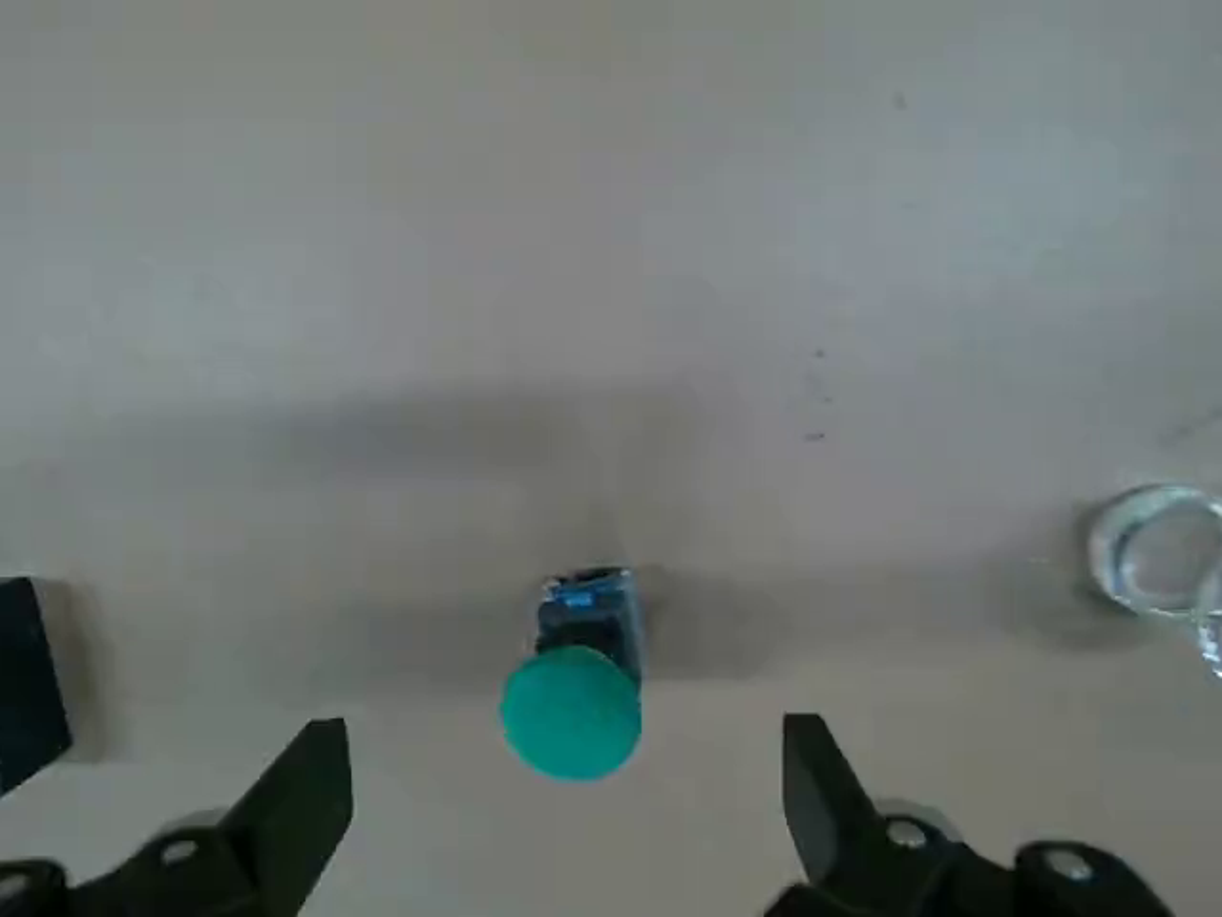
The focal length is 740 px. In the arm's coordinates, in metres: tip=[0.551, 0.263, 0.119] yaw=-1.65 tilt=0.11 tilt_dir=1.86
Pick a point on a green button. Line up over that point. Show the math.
Green button: pixel (571, 711)
Where the gripper would land: (622, 565)
Offset right in the picture: about -0.007 m
Offset up in the picture: about -0.021 m
Picture right, in the arm's axes = (cos(yaw), sin(yaw)) = (cos(-1.65), sin(-1.65)) = (-0.079, -0.997)
Picture up, in the arm's axes = (-sin(yaw), cos(yaw)) = (0.997, -0.079)
Move = offset right * picture right + offset up * picture up = -0.007 * (-0.079, -0.997) + (-0.021) * (0.997, -0.079) = (-0.020, 0.009) m
New position = tip + move = (0.551, 0.263) + (-0.020, 0.009) = (0.531, 0.272) m
Length of the move = sqrt((-0.020)^2 + 0.009^2) = 0.022 m
Lined up already (within 0.02 m)? 0.022 >= 0.02, so no
